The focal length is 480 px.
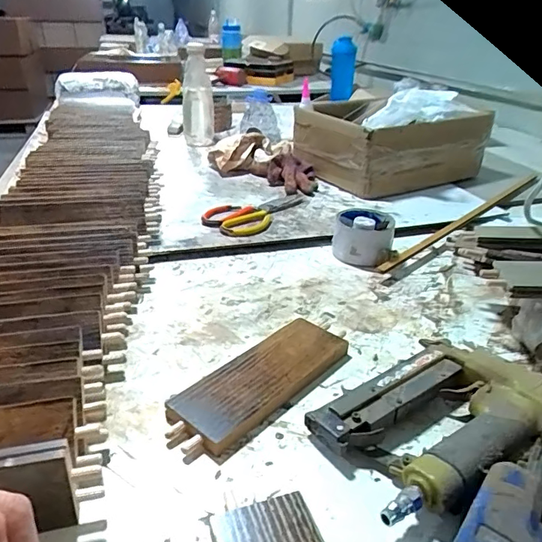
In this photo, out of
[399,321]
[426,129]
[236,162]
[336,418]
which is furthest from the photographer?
[236,162]

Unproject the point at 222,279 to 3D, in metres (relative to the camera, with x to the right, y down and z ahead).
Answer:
(-0.065, 0.011, 0.631)

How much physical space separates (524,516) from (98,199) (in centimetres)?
60.8

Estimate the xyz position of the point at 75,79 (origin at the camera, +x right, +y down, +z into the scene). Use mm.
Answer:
(-668, -655, 1633)

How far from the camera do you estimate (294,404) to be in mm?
429

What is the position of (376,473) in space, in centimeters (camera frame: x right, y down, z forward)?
(8.1, 15.5, 36.7)

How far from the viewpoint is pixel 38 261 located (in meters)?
0.53

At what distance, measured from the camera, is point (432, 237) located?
73.2 cm

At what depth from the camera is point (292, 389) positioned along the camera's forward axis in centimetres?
43.2

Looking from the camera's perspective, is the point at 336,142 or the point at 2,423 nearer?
the point at 2,423

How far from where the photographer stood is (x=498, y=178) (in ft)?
3.24

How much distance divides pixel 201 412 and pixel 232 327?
150 millimetres

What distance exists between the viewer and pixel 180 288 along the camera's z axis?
2.004 ft

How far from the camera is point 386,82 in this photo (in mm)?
2160

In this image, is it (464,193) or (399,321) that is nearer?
(399,321)

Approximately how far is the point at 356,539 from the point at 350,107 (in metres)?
0.93

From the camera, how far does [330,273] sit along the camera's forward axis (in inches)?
25.80

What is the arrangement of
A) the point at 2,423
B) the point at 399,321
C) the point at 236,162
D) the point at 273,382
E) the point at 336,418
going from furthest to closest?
the point at 236,162 → the point at 399,321 → the point at 273,382 → the point at 336,418 → the point at 2,423

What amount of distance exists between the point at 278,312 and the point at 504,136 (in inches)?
46.58

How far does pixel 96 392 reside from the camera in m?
0.39

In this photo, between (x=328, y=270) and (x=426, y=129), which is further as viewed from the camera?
(x=426, y=129)

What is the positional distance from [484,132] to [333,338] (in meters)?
0.65
